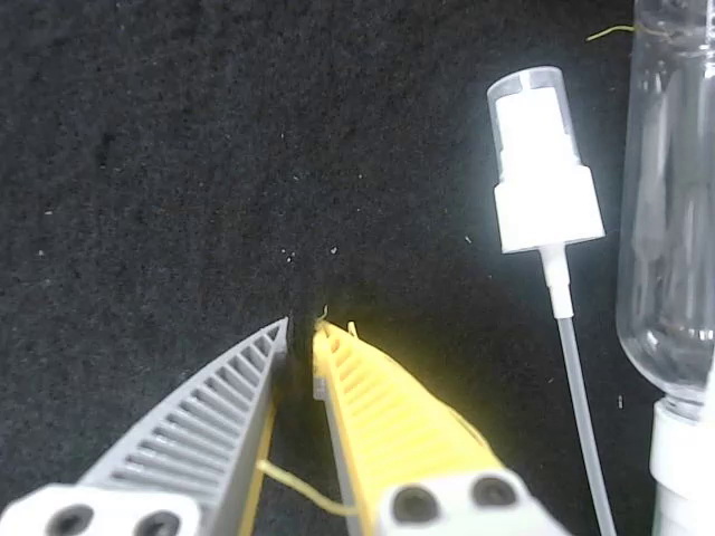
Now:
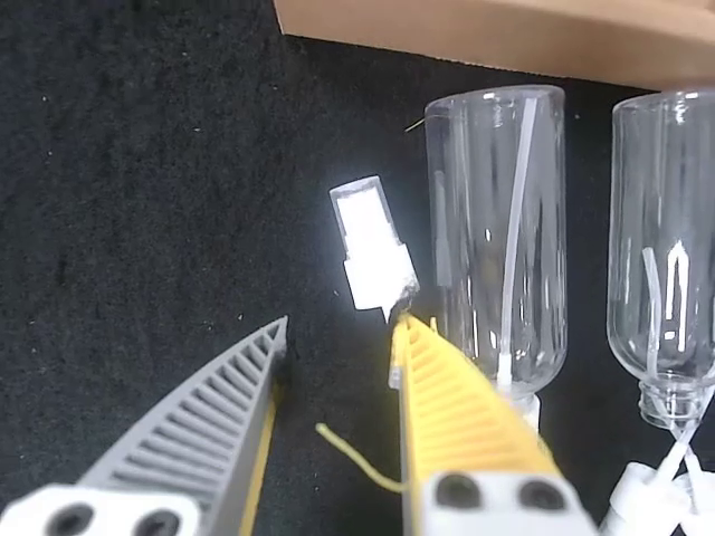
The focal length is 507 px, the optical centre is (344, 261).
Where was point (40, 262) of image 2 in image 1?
[78, 133]
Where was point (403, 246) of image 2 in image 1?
[586, 169]
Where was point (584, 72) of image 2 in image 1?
out of view
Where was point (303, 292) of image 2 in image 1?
[424, 230]
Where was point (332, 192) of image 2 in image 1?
[491, 90]
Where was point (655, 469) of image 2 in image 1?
out of view
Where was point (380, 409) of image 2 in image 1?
[508, 416]
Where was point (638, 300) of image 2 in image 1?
out of view
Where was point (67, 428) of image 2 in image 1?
[61, 373]
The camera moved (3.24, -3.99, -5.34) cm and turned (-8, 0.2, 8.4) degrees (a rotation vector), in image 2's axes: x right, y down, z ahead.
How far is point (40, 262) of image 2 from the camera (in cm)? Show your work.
Match in image 1: (78, 133)
Lens distortion: small
Corrected for the turn = (78, 133) rotated by (8, -0.2, -8.4) degrees = (43, 97)
Disparity in y = 97 − 262 = -165 px
Pixels from centre = 97 − 261 = -164 px
Depth = (focal length × move down − pixels from centre × move ahead) / disparity = (507 × (-3.99) − (-164) × (-5.34)) / (-165) = (-2022.93 − 875.76) / (-165) = -2898.69 / (-165) = 17.6 cm
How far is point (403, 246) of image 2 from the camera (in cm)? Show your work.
Match in image 1: (586, 169)
Lens distortion: small
Corrected for the turn = (586, 169) rotated by (8, -0.2, -8.4) degrees = (572, 58)
Disparity in y = 58 − 246 = -188 px
Pixels from centre = 58 − 261 = -203 px
Depth = (focal length × move down − pixels from centre × move ahead) / disparity = (507 × (-3.99) − (-203) × (-5.34)) / (-188) = (-2022.93 − 1084.02) / (-188) = -3106.95 / (-188) = 16.5 cm
